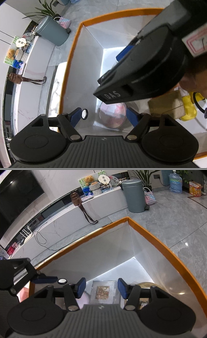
1. Please report how much more distance separates the camera from the round floral tin seen at (x=112, y=116) than from the beige block seen at (x=166, y=107).
79 millimeters
2. Given 70 millimeters, is the orange-rimmed box seen at (x=72, y=54) nearer the camera than that?
no
3. How much further from the camera does the spot at (x=38, y=32) appear to be than the spot at (x=171, y=99)?
669 millimeters
4. How far is the spot at (x=58, y=24) from me, looking through this camera?
888 millimeters
5. I need to know if the spot at (x=81, y=24) is closer than 100 millimeters to the camera.
no
6. Of the spot at (x=93, y=86) and the spot at (x=136, y=16), which has the smaller depth?
the spot at (x=136, y=16)
7. From this vantage point, how far off is the spot at (x=131, y=17)?
144 millimeters
